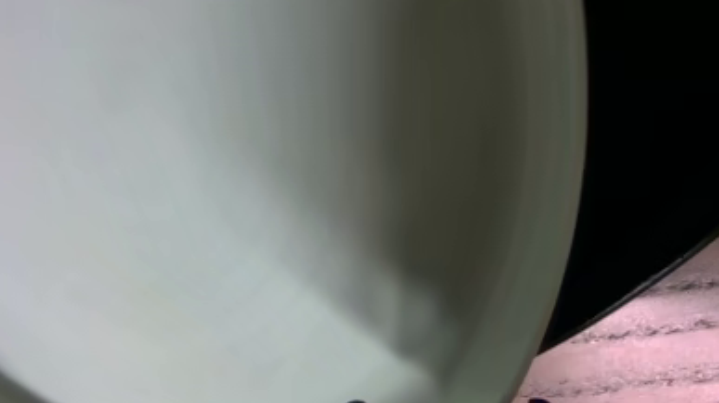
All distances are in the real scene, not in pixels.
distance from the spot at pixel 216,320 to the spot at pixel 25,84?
approximately 2.8 inches

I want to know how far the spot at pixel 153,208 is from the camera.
approximately 5.7 inches

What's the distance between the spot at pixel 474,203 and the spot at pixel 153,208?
approximately 3.1 inches

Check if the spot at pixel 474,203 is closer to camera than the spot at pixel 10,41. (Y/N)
Y

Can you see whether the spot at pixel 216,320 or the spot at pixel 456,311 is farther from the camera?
the spot at pixel 216,320

